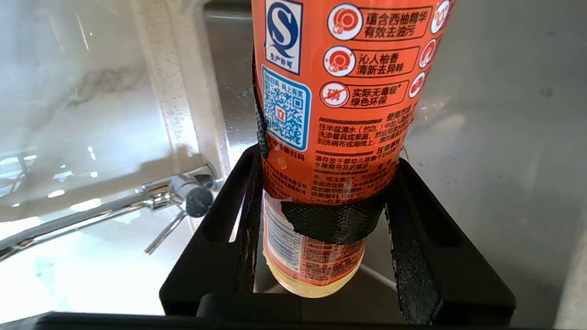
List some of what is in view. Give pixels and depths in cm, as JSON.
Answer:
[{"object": "detergent bottle", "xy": [339, 91], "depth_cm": 7.9}]

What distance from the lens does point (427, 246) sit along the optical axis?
8.4 centimetres

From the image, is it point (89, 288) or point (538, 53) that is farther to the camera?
point (89, 288)

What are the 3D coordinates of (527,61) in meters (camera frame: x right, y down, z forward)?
(0.243, -0.112, 0.306)

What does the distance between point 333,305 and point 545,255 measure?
0.320 meters

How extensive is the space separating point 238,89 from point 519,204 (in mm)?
397

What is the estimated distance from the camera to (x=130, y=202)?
0.427m

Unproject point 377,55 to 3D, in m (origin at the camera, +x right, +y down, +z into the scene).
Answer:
(0.021, -0.028, 0.073)

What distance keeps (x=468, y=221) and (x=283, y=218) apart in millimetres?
381

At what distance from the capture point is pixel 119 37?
427 mm

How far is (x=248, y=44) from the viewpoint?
433mm

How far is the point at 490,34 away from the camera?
1.065ft

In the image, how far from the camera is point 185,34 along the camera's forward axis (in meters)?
0.425

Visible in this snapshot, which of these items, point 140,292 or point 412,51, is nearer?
point 412,51

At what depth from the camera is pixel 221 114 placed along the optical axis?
0.439m

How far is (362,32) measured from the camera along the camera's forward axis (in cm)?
6.9

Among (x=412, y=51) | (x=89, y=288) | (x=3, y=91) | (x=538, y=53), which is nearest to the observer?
(x=412, y=51)

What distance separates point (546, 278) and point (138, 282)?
59.5cm
